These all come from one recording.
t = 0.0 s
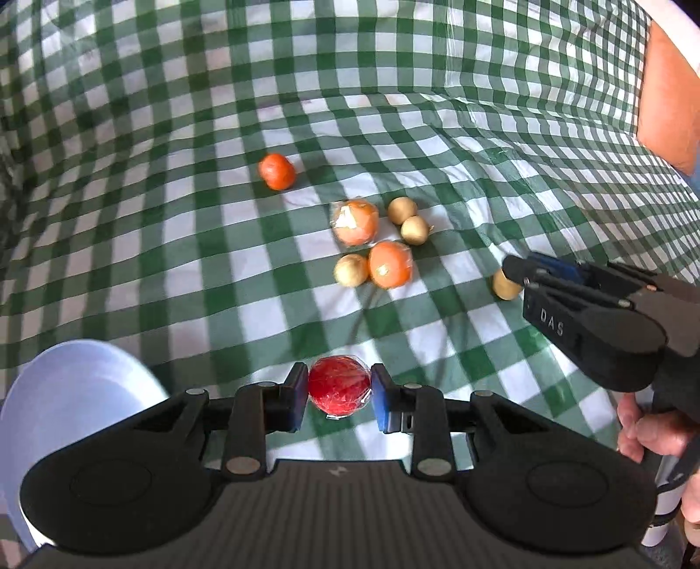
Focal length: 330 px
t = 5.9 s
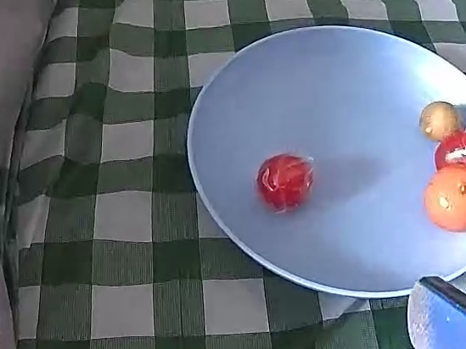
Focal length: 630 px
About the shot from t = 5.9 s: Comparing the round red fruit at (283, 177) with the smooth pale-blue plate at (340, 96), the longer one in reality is the smooth pale-blue plate.
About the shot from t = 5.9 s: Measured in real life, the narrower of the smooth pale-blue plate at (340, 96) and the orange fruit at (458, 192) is the orange fruit.
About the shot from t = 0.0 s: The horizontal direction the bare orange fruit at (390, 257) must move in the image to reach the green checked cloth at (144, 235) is left.
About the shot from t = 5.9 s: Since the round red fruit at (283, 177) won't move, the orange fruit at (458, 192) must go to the left in the image to meet it.
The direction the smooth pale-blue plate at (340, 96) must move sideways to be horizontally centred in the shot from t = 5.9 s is left.
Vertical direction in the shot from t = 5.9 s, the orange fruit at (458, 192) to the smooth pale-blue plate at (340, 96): up.
